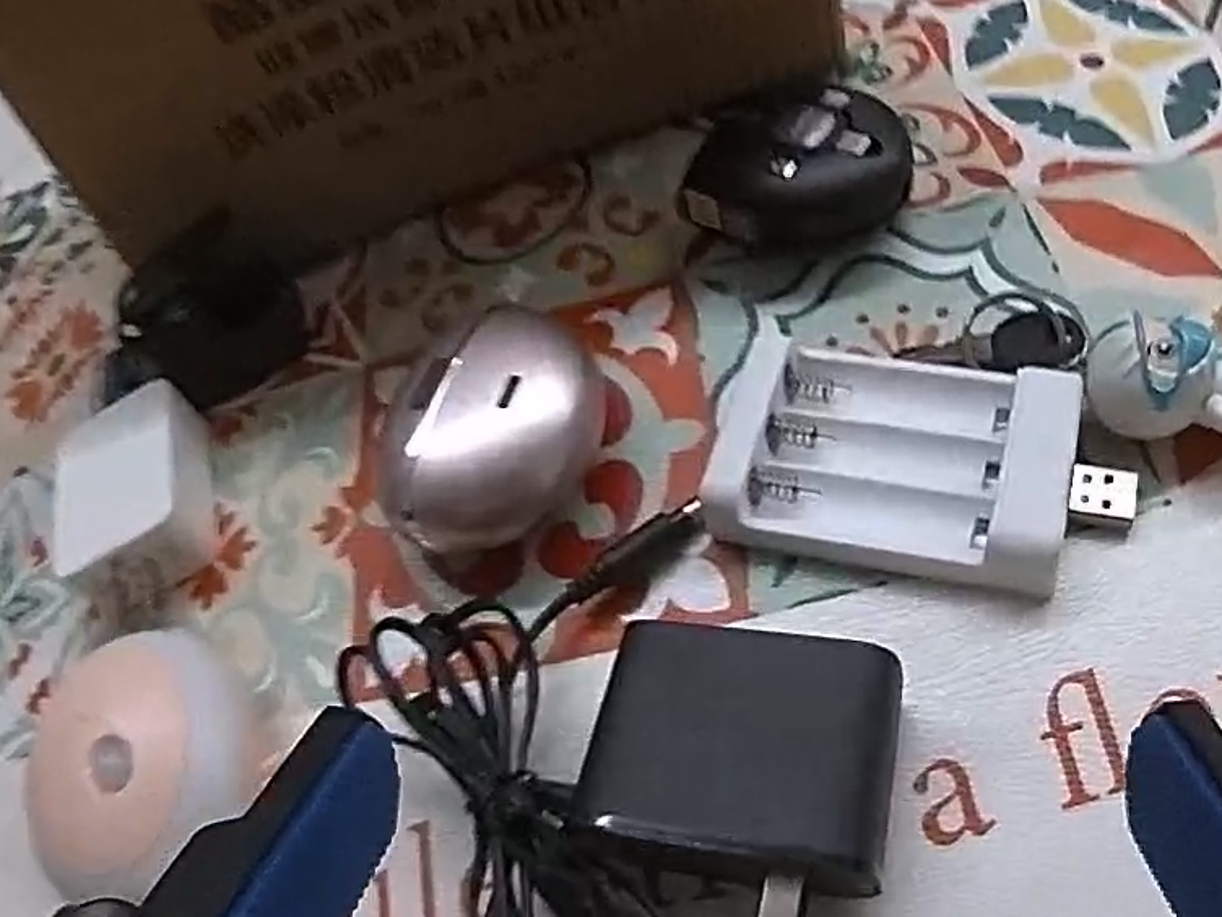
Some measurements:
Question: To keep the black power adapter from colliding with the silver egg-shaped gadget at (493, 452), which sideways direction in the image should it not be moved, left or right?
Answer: Left

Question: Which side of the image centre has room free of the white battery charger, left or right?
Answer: Left

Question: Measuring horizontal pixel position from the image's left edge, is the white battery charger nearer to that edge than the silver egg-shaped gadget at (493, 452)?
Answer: No

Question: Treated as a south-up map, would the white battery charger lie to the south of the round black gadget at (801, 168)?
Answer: No

